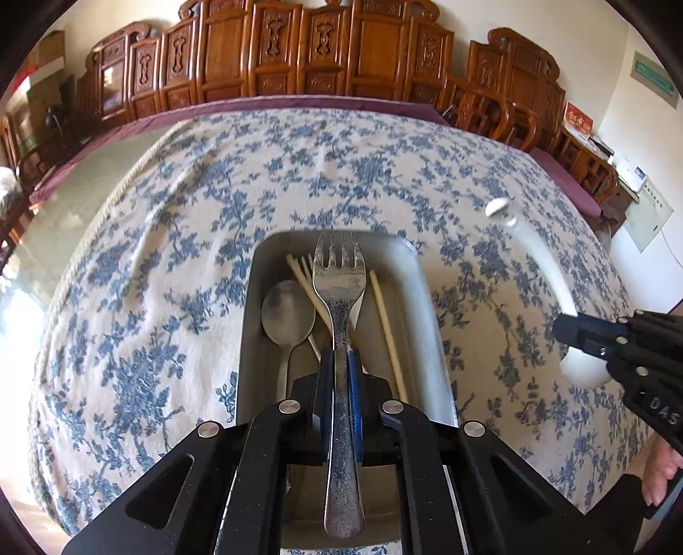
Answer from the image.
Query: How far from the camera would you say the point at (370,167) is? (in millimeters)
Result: roughly 361 millimeters
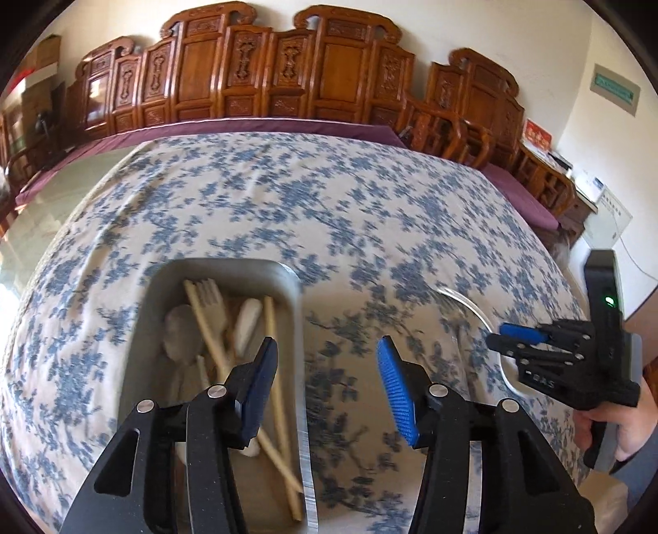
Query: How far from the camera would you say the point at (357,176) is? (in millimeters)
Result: roughly 432 millimeters
